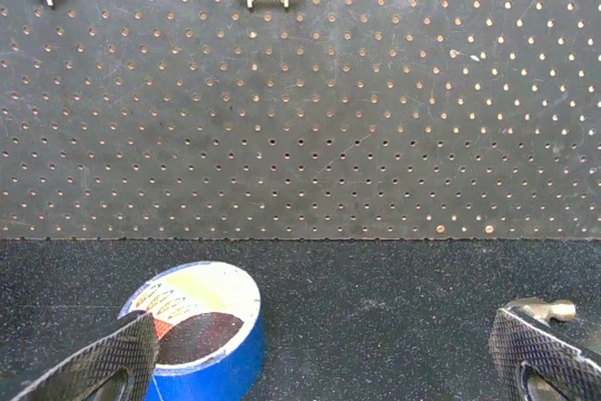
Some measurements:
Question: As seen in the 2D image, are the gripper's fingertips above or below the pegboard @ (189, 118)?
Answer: Below

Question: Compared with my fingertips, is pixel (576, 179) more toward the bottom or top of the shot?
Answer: Top

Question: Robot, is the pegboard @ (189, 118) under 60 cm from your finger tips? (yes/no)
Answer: Yes

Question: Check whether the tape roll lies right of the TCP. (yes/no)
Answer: No

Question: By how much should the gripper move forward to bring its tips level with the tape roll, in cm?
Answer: 13.1 cm

